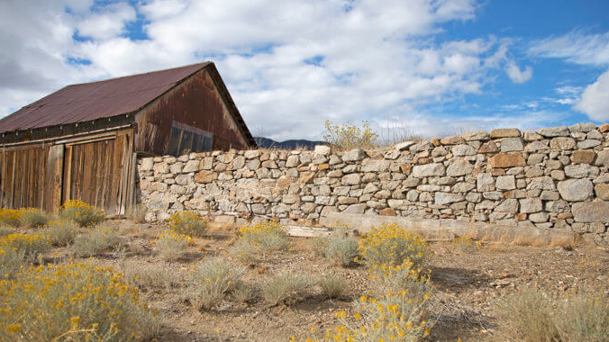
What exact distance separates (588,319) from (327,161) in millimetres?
6216

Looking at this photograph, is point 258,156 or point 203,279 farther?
point 258,156

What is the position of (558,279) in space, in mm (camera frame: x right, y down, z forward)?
(3456, 1480, 4682)

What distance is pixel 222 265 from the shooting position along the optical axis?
4564mm

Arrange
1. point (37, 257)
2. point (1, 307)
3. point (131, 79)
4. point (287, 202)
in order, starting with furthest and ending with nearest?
point (131, 79), point (287, 202), point (37, 257), point (1, 307)

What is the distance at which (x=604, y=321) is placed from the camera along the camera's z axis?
2800mm

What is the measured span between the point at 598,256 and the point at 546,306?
11.9ft

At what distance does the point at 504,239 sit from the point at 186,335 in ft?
19.5

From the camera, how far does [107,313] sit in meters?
2.80

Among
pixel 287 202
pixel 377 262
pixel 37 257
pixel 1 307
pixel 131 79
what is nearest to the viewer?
pixel 1 307

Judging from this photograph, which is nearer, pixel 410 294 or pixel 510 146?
pixel 410 294

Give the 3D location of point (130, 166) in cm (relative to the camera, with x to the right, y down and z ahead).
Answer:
(-521, -14, 1094)

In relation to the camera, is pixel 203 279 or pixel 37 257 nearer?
pixel 203 279

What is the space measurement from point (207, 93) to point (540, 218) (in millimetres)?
11408

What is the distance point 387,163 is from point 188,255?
15.0ft

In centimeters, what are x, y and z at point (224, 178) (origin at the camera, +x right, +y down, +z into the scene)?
(-214, 21, 974)

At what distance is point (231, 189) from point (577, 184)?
25.3 ft

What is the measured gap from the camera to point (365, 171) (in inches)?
321

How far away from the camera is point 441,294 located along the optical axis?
430 centimetres

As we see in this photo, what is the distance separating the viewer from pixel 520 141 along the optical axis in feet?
22.6

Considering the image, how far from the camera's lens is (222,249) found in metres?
6.73

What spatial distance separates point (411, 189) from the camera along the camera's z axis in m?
7.73

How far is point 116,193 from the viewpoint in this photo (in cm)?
1109
